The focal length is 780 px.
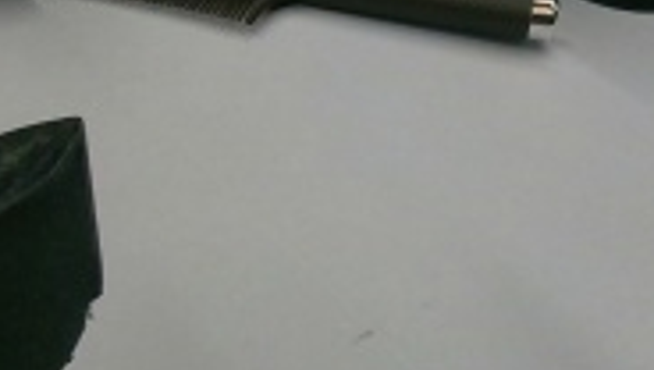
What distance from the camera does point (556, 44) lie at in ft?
0.99

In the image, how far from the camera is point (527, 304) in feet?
0.68

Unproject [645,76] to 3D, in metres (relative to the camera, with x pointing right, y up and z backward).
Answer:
(0.125, 0.042, -0.290)

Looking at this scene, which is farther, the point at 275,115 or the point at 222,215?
the point at 275,115

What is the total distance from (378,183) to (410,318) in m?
0.05

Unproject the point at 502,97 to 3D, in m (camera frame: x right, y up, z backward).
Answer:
(0.064, 0.031, -0.274)

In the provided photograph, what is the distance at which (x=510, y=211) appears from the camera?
0.23 metres

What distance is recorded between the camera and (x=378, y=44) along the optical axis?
29.3cm

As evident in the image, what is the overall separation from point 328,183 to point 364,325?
5.2cm

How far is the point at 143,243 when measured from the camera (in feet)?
0.71

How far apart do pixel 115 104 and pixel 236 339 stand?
100 mm

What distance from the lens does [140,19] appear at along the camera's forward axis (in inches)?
11.64

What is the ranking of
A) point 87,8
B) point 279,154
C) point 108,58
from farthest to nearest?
point 87,8, point 108,58, point 279,154

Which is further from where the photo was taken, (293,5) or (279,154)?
(293,5)

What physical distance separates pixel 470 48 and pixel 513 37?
0.02 metres

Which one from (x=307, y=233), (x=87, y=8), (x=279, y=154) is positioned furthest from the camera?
(x=87, y=8)

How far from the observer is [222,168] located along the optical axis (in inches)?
9.37

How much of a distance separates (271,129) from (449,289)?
3.20 inches

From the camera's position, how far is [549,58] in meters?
0.29

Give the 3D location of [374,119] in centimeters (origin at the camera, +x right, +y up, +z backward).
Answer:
(1.7, 2.2, -26.1)

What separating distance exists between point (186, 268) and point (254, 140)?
2.15 inches

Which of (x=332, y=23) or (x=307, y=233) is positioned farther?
(x=332, y=23)

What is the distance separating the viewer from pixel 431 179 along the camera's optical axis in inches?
9.44
